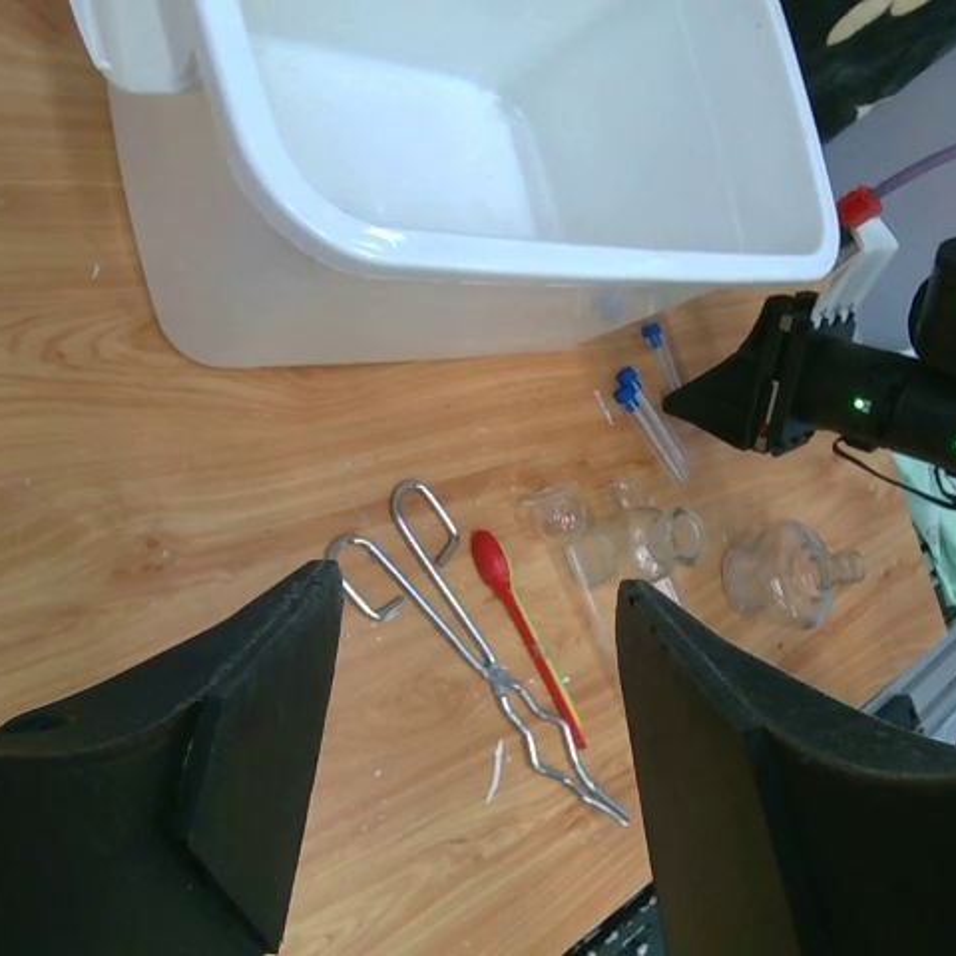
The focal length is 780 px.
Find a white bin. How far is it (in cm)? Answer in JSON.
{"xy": [371, 180], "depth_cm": 45.6}
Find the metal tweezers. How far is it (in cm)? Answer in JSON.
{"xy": [480, 658], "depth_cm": 43.9}
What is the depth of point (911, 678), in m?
0.706
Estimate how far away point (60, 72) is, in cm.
36.5
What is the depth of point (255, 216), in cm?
25.0
